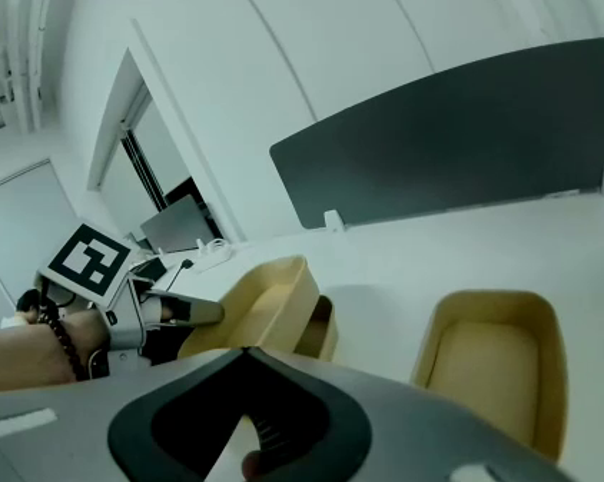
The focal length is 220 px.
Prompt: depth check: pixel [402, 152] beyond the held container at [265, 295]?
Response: Yes

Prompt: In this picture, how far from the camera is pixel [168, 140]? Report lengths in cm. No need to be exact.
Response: 103 cm

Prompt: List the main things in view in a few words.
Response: Containers, table, divider panel, marker, arm, laptop, window

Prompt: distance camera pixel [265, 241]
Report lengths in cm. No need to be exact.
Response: 69 cm

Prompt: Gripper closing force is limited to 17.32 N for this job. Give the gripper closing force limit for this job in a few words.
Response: 17.32 N

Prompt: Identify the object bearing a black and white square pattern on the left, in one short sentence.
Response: It is a square fiducial marker mounted on a device at a person's wrist.

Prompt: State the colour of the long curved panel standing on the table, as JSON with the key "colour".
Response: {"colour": "dark grey"}

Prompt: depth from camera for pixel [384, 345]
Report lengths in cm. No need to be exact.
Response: 24 cm

